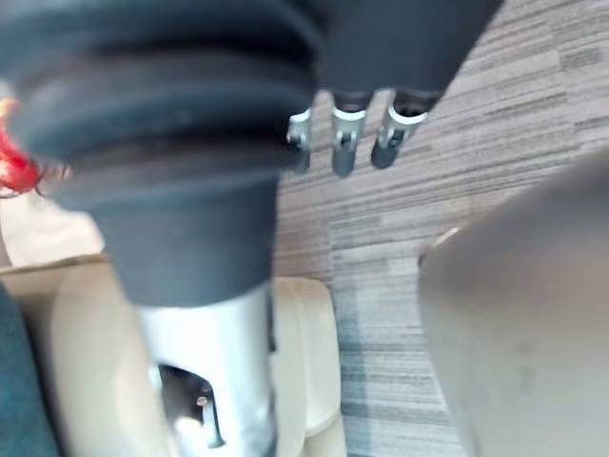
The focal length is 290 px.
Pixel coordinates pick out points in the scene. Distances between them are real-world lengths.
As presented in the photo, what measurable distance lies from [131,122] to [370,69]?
0.064 m

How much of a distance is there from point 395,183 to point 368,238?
12.1 cm

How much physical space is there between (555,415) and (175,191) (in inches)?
5.91

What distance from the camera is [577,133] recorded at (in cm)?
45.1

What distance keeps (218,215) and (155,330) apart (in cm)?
3.1

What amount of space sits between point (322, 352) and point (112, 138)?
461 mm

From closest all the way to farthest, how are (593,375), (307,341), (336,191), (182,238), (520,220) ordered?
1. (182,238)
2. (593,375)
3. (520,220)
4. (307,341)
5. (336,191)

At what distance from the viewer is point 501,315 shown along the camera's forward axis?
0.407 ft

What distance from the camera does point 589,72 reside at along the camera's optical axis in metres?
0.450

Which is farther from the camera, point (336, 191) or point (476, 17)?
point (336, 191)

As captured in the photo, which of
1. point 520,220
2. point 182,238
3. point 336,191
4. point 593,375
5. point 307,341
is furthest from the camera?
point 336,191

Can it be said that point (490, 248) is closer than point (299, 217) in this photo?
Yes

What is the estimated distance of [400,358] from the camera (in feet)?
1.721

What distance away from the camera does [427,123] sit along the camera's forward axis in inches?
21.83

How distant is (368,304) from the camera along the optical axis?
0.560 meters

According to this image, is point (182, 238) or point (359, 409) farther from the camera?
point (359, 409)

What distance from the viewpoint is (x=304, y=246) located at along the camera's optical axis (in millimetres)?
636

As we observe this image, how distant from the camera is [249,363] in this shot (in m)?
0.066

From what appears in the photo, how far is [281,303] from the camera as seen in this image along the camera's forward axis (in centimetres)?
37.3

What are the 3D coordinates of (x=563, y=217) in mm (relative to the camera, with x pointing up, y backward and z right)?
(9, -116, 109)

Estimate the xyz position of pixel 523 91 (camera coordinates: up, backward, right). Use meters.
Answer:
(0.254, -0.490, 0.390)

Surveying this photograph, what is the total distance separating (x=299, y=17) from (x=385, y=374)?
0.586 meters

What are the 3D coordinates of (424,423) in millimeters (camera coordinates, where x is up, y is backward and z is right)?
(-320, -496, 222)
